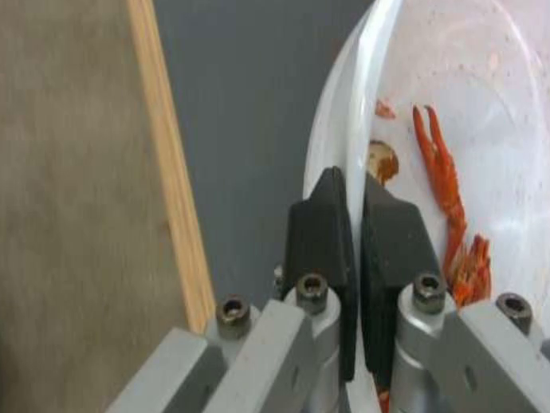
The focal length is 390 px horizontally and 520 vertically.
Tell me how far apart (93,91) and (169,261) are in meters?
0.405

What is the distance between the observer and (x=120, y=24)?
44.94 inches

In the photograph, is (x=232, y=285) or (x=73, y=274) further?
(x=73, y=274)

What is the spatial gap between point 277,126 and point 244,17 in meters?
0.068

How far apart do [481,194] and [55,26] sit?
1197 millimetres

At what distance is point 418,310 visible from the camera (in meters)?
0.087

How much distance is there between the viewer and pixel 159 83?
0.269m

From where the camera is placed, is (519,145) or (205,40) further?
(205,40)

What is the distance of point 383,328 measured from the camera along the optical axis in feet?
0.310

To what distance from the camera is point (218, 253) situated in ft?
0.837

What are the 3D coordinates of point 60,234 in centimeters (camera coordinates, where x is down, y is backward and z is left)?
(5.2, -101.2, 52.7)

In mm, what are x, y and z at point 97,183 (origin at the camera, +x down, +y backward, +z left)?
(-45, -1052, 457)

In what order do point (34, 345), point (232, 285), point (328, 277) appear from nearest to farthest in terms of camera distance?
point (328, 277) → point (232, 285) → point (34, 345)

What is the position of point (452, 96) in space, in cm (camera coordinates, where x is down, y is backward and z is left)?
(-4.3, -19.1, -9.2)

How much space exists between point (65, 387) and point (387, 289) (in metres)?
1.053

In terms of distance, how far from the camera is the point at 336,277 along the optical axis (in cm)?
9.5

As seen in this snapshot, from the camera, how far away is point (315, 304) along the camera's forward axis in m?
0.089

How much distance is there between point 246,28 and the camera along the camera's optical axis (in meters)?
0.292

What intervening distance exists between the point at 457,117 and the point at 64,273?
3.356 feet

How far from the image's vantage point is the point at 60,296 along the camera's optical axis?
38.96 inches

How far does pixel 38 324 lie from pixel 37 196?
9.21 inches

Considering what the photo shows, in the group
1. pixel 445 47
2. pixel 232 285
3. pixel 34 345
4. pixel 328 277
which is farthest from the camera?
pixel 34 345
